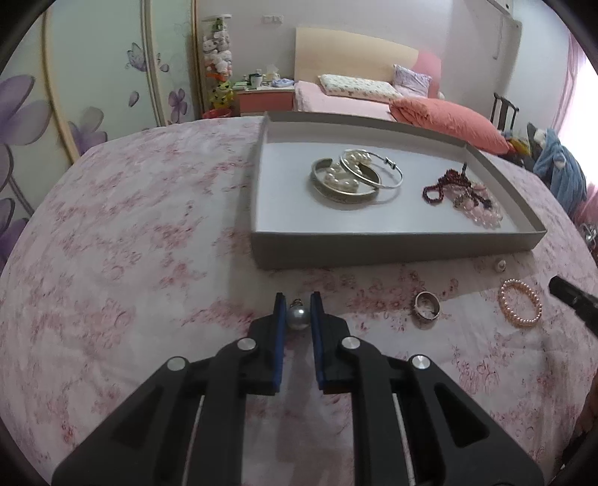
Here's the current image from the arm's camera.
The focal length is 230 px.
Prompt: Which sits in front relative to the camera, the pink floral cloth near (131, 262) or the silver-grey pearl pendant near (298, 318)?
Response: The silver-grey pearl pendant.

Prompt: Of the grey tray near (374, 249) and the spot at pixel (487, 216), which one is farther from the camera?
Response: The spot at pixel (487, 216).

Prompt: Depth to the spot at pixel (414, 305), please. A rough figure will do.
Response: 13 centimetres.

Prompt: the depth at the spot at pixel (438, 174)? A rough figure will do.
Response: 24 centimetres.

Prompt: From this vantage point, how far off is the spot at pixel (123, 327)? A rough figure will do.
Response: 11 centimetres.

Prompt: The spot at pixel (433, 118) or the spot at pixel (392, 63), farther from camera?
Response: The spot at pixel (392, 63).

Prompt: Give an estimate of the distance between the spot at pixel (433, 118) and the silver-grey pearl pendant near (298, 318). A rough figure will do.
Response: 124 centimetres.

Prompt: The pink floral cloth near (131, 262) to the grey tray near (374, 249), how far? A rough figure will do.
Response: 17 centimetres.

